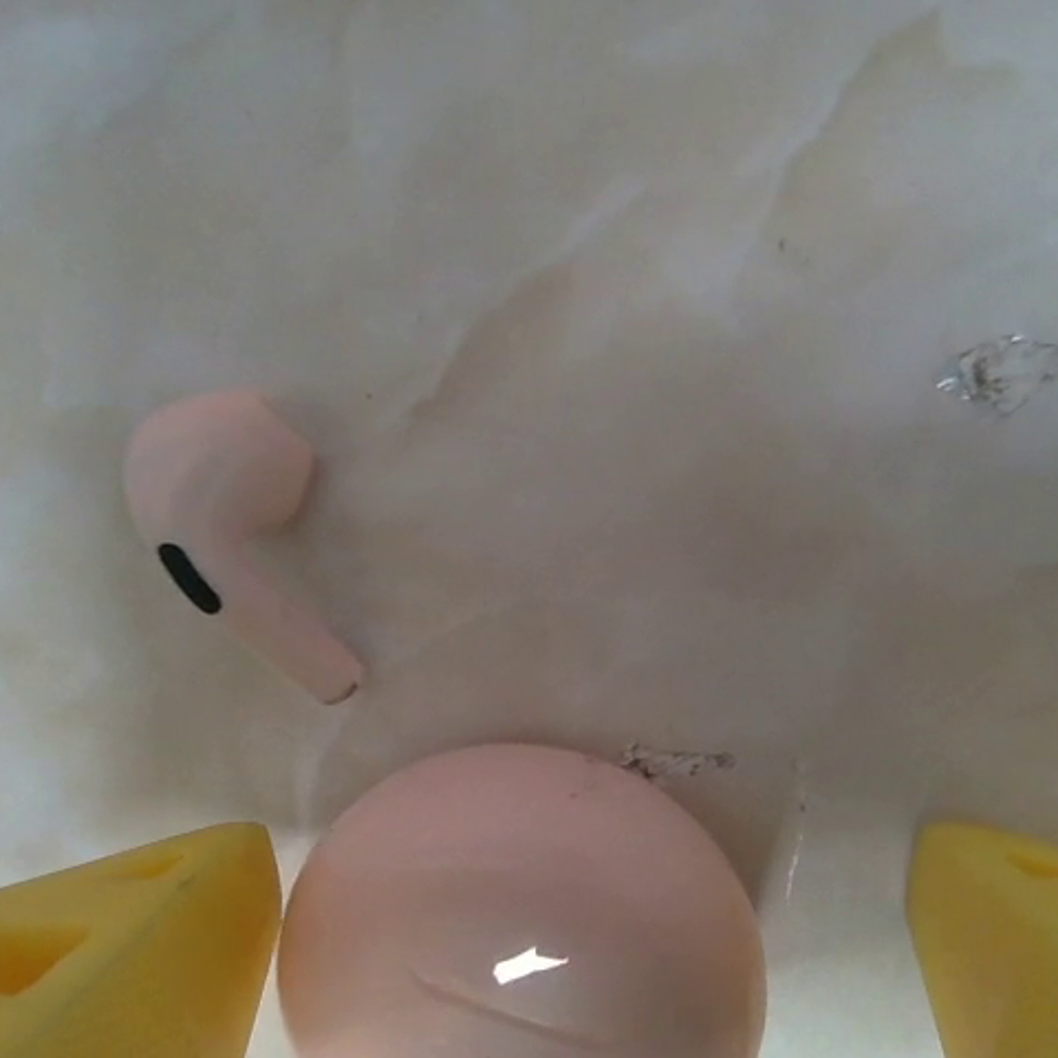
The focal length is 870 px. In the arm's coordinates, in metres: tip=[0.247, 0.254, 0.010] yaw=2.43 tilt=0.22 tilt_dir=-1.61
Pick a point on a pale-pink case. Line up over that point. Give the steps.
Pale-pink case: pixel (525, 862)
Going straight down, the gripper lands at: (594, 865)
Offset right in the image: about -0.006 m
Offset up in the image: about 0.008 m
Image right, in the arm's axes = (cos(yaw), sin(yaw)) = (cos(2.43), sin(2.43)) = (-0.757, 0.653)
Image up, in the arm's axes = (-sin(yaw), cos(yaw)) = (-0.653, -0.757)
Move = offset right * image right + offset up * image up = -0.006 * (-0.757, 0.653) + 0.008 * (-0.653, -0.757) = (-0.001, -0.010) m
Target = tip + move = (0.247, 0.254) + (-0.001, -0.010) = (0.246, 0.244) m
Length of the move = sqrt((-0.001)^2 + (-0.010)^2) = 0.010 m
Lined up already (within 0.02 m)? 0.010 < 0.02, so yes
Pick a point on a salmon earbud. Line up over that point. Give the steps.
Salmon earbud: pixel (225, 541)
Going straight down, the gripper lands at: (594, 865)
Offset right in the image: about -0.034 m
Offset up in the image: about 0.038 m
Image right, in the arm's axes = (cos(yaw), sin(yaw)) = (cos(2.43), sin(2.43)) = (-0.757, 0.653)
Image up, in the arm's axes = (-sin(yaw), cos(yaw)) = (-0.653, -0.757)
Move = offset right * image right + offset up * image up = -0.034 * (-0.757, 0.653) + 0.038 * (-0.653, -0.757) = (0.001, -0.051) m
Target = tip + move = (0.247, 0.254) + (0.001, -0.051) = (0.248, 0.203) m
Length of the move = sqrt(0.001^2 + (-0.051)^2) = 0.051 m
Lined up already (within 0.02 m)? 0.051 >= 0.02, so no
